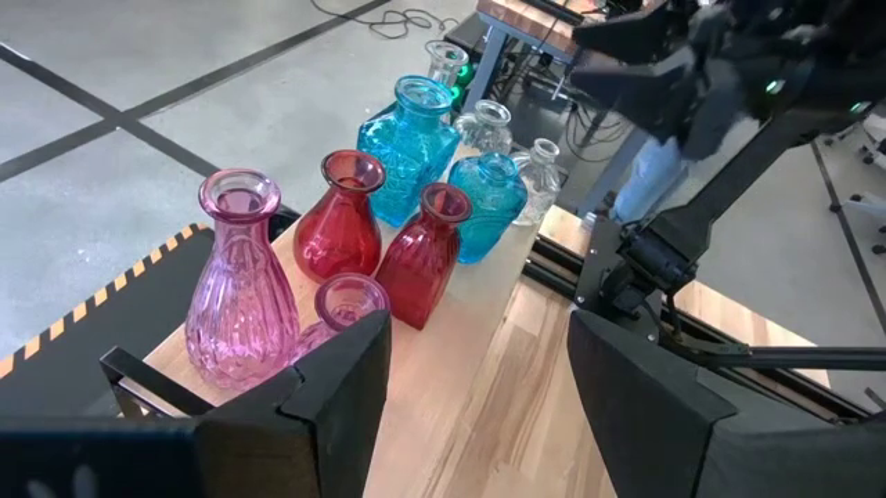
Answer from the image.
1. Taking the taller pink vase @ (241,325) as the fixed target, in which direction, right or left, must the ribbed red vase @ (422,251) travel within the frame?
Left
2. Is it at most 5 inches in a straight line from the gripper's fingertips to the blue vase @ (404,137)? Reply YES or NO.
NO
3. Quick one: in the image, is the ribbed red vase @ (422,251) down or up from the blue vase @ (404,137)?
Down
